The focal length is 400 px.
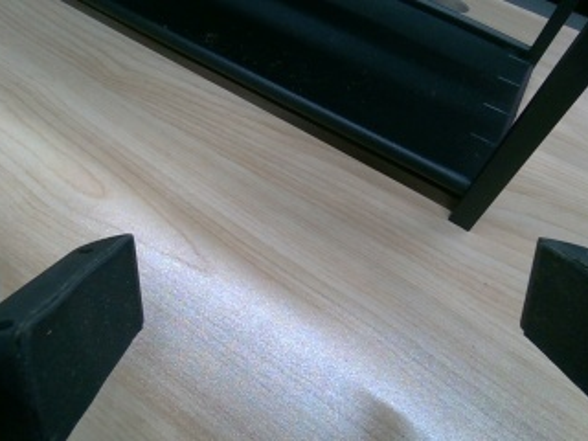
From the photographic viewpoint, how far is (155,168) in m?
0.17

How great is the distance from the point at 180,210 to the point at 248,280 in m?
0.04

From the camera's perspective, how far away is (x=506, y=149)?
15.6cm

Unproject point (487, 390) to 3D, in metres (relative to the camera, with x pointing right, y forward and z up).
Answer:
(0.065, 0.133, -0.057)

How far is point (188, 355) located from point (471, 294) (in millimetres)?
110

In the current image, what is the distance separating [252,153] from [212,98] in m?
0.05

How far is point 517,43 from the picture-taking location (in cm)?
32.7

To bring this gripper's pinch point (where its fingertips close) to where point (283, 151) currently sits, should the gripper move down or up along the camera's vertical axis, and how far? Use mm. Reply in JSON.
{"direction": "up", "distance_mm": 40}

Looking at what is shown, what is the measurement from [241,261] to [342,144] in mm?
91

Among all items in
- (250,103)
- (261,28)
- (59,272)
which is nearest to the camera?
(59,272)

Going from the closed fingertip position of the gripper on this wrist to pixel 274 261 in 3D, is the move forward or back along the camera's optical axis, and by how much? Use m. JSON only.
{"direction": "forward", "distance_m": 0.039}

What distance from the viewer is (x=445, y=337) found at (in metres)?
0.14

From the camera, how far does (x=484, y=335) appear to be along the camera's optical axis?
0.15 meters

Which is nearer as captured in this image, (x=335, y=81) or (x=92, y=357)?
(x=92, y=357)

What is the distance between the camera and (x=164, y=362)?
0.12m

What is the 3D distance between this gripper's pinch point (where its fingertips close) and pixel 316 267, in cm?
4.2

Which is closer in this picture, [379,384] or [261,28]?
[379,384]

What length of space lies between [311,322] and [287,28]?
206 millimetres

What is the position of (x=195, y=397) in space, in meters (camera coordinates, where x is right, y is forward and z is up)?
(-0.028, 0.114, -0.051)

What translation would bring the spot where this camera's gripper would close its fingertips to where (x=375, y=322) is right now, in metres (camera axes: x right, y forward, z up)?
(0.020, 0.029, -0.030)

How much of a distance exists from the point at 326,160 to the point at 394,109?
55 mm

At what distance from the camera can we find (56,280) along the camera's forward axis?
68 millimetres

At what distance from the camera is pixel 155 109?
19.8 centimetres

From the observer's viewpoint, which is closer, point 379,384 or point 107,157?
point 379,384

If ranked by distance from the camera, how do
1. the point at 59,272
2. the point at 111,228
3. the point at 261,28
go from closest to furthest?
1. the point at 59,272
2. the point at 111,228
3. the point at 261,28

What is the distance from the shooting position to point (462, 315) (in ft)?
0.49

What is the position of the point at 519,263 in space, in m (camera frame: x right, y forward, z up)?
(0.099, 0.175, -0.019)
